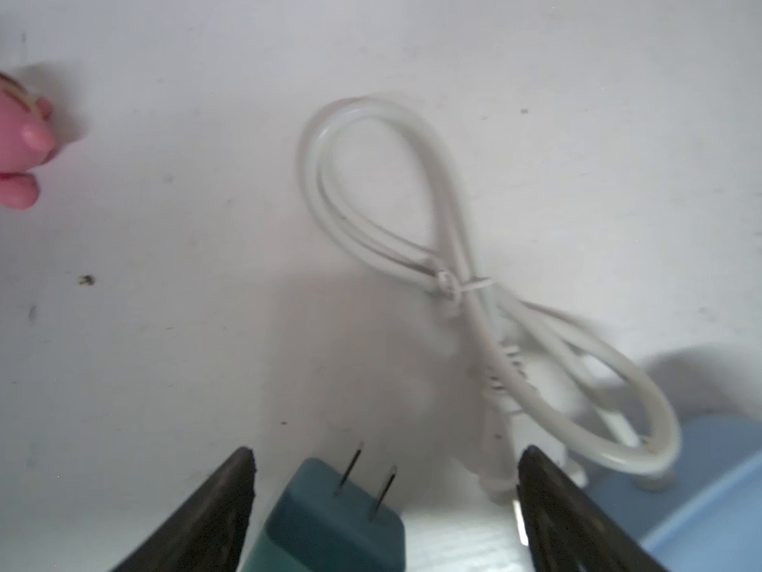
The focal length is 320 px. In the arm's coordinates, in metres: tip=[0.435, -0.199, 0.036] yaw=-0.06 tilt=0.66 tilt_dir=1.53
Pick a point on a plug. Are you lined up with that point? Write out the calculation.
Plug: pixel (325, 525)
Spot straight below the gripper: (382, 440)
Offset right in the picture ≈ -0.016 m
Offset up in the picture ≈ -0.015 m
Picture right, in the arm's axes = (cos(yaw), sin(yaw)) = (cos(-0.06), sin(-0.06)) = (0.998, -0.060)
Picture up, in the arm's axes = (-sin(yaw), cos(yaw)) = (0.060, 0.998)
Move = offset right · picture right + offset up · picture up = -0.016 · (0.998, -0.060) + (-0.015) · (0.060, 0.998) = (-0.017, -0.014) m
New position = tip + move = (0.435, -0.199) + (-0.017, -0.014) = (0.418, -0.213) m
Distance to move = √((-0.017)² + (-0.014)²) = 0.022 m
Lined up (within 0.02 m)? 0.022 ≥ 0.02, so no
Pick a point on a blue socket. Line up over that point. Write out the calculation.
Blue socket: pixel (744, 494)
Spot straight below the gripper: (382, 440)
Offset right in the picture ≈ 0.102 m
Offset up in the picture ≈ -0.007 m
Picture right, in the arm's axes = (cos(yaw), sin(yaw)) = (cos(-0.06), sin(-0.06)) = (0.998, -0.060)
Picture up, in the arm's axes = (-sin(yaw), cos(yaw)) = (0.060, 0.998)
Move = offset right · picture right + offset up · picture up = 0.102 · (0.998, -0.060) + (-0.007) · (0.060, 0.998) = (0.101, -0.013) m
New position = tip + move = (0.435, -0.199) + (0.101, -0.013) = (0.536, -0.212) m
Distance to move = √(0.101² + (-0.013)²) = 0.102 m
Lined up before the move (within 0.02 m)? 0.102 ≥ 0.02, so no
